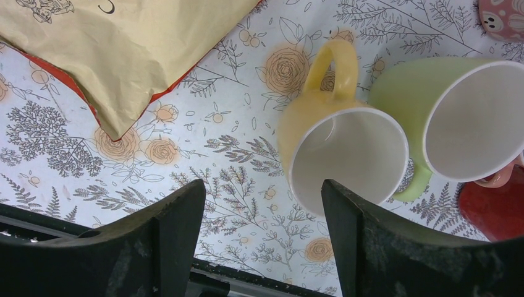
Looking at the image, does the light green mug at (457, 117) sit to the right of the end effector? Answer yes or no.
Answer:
yes
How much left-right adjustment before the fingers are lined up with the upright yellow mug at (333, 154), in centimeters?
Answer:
6.7 centimeters right
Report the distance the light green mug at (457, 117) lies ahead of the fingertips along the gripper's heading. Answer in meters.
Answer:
0.084 meters
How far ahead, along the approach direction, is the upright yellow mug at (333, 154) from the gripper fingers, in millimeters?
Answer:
79 millimeters
